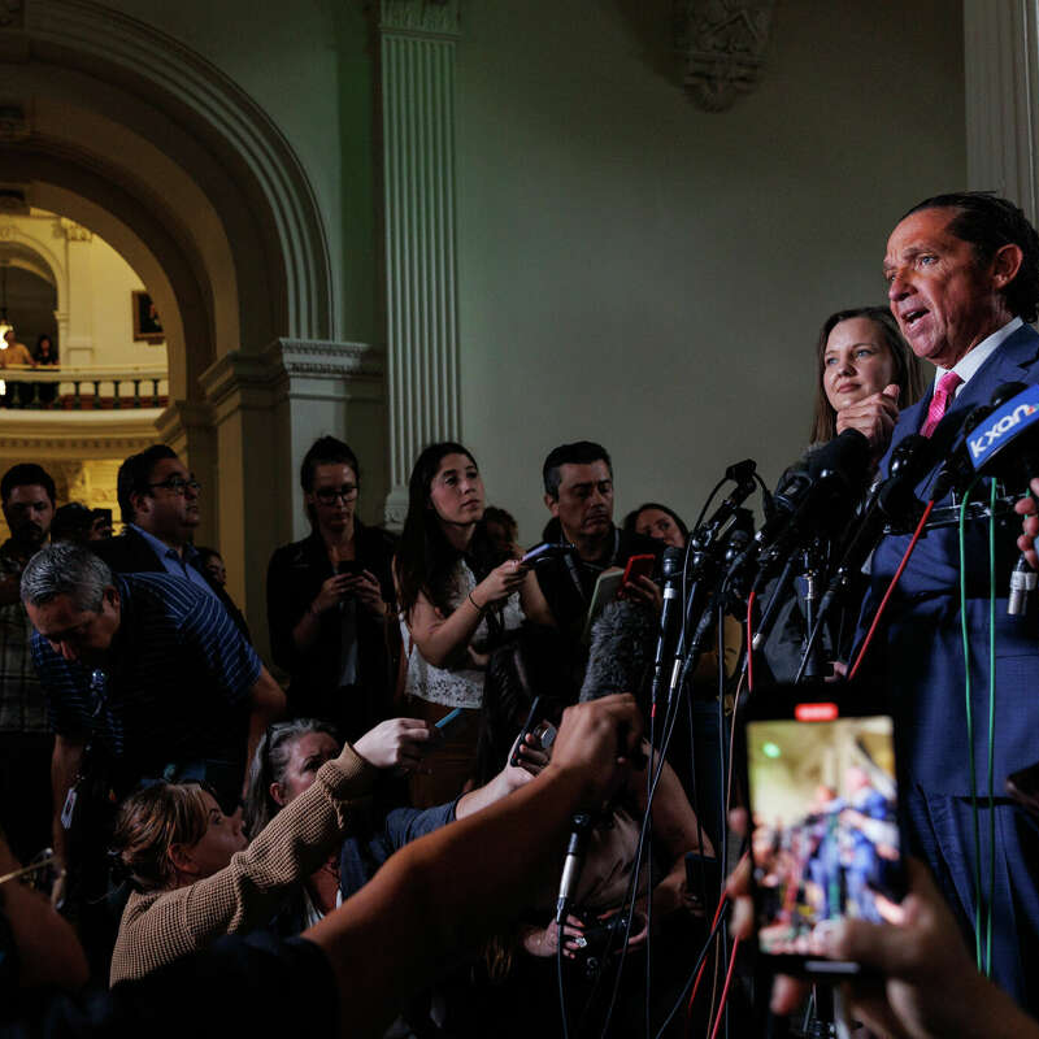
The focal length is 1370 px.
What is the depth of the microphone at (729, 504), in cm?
210.0
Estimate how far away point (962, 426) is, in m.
1.804
